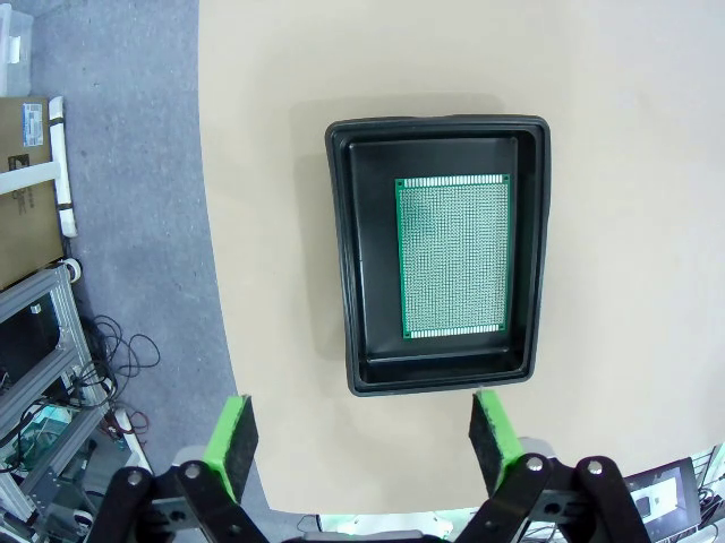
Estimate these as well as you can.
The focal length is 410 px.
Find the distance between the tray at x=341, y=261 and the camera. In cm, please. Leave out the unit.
25.0
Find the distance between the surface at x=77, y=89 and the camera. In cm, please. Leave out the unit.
100.2
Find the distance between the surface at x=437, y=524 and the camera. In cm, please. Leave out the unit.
55.8
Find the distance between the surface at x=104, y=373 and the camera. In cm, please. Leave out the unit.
131.9
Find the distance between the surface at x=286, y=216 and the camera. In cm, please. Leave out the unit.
27.4
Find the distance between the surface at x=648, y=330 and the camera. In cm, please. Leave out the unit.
30.4
